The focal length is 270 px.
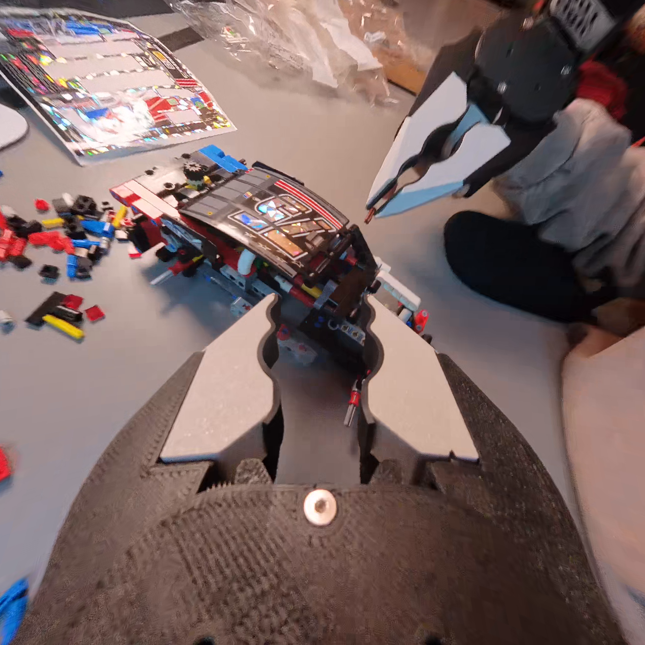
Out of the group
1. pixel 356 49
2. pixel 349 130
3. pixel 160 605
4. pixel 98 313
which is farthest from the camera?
pixel 356 49

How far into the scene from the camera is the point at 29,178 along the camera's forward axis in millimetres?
210

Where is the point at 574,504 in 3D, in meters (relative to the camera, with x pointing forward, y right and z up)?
(0.213, 0.199, -0.143)

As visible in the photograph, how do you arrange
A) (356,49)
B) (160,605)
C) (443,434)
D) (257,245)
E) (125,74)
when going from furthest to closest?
(356,49) > (125,74) > (257,245) > (443,434) > (160,605)

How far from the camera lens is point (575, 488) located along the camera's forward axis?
220 mm

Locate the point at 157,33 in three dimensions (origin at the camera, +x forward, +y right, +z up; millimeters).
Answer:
(362, -221, 387)

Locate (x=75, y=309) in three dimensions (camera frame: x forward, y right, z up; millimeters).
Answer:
(174, -159, 8)

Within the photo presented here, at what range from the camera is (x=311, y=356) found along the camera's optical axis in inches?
7.68

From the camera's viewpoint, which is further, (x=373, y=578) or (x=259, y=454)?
(x=259, y=454)

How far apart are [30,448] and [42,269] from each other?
11.1 centimetres

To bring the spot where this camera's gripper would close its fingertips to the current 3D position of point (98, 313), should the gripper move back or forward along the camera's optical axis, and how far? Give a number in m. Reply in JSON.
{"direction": "forward", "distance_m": 0.023}

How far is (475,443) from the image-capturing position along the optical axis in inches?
2.58

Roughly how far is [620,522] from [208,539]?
286 millimetres

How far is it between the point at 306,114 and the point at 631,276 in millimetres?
445

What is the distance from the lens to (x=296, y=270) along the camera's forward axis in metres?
0.15

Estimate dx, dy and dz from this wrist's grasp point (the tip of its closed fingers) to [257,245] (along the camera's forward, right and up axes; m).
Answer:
(0.001, -0.037, 0.029)

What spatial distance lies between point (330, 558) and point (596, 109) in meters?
0.41

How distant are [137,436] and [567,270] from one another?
44.8 cm

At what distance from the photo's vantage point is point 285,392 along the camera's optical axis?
0.19 m

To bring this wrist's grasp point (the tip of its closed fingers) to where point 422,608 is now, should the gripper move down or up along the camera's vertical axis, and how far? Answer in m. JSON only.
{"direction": "down", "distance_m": 0.056}

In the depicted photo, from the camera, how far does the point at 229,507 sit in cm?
5.0

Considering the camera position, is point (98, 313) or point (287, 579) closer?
point (287, 579)

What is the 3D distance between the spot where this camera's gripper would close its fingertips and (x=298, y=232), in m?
0.05

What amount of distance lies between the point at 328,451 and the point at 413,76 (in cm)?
62.0

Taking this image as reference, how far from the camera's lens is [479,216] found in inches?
13.03

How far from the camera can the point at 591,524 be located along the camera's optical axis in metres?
0.20
